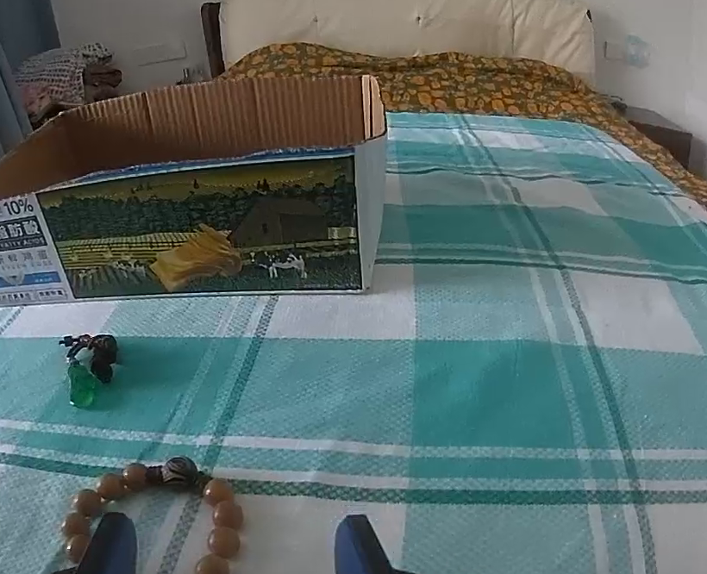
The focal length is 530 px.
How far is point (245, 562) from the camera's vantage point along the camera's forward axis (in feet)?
0.53

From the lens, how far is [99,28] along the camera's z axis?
2.20 meters

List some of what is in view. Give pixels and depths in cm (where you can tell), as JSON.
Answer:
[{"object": "brown wooden bead bracelet", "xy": [155, 538]}, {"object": "dark cord", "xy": [88, 370]}, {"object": "cardboard box", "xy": [190, 218], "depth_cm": 28.0}, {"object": "yellow patterned quilt", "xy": [501, 80], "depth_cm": 197.6}]

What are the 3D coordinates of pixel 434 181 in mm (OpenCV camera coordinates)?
(73, -93, 459)

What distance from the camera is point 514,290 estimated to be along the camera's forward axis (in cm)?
30.7

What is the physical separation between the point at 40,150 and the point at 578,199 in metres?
0.47

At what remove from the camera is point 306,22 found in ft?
6.74

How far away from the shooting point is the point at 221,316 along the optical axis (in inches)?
11.38

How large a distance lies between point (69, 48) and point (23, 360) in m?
2.51

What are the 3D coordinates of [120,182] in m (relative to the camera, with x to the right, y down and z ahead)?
(-0.123, -0.061, 0.266)

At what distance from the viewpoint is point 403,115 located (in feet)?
2.24

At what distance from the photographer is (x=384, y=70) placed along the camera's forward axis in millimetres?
1997

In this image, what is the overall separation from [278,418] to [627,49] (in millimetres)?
2711

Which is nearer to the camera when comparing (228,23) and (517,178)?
(517,178)

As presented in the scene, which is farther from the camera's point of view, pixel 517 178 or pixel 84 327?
pixel 517 178

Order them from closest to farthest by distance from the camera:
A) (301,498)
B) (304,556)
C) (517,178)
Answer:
(304,556) < (301,498) < (517,178)

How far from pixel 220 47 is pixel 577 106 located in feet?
4.98

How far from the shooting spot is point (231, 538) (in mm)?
161
